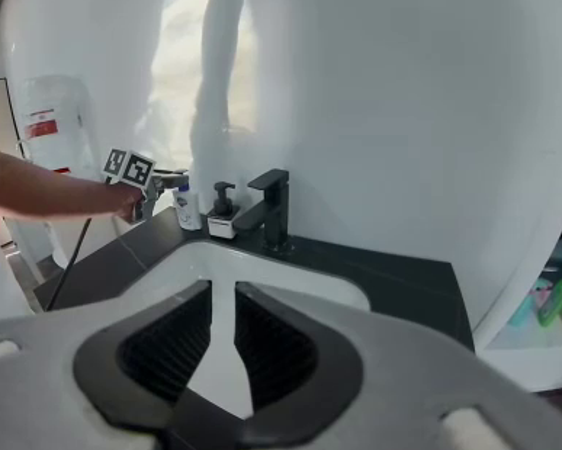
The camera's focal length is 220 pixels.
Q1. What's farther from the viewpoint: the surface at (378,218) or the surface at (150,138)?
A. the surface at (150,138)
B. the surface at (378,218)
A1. A

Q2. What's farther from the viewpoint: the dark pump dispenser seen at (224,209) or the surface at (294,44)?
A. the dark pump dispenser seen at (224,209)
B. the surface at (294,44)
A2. A

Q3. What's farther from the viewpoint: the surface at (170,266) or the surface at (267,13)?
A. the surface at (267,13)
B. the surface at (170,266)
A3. B

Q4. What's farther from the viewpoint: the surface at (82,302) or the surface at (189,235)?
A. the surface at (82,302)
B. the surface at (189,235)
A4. B

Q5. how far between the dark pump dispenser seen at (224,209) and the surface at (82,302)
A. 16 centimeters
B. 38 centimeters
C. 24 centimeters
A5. B

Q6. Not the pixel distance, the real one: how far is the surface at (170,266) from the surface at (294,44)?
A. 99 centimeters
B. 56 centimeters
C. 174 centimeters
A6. B

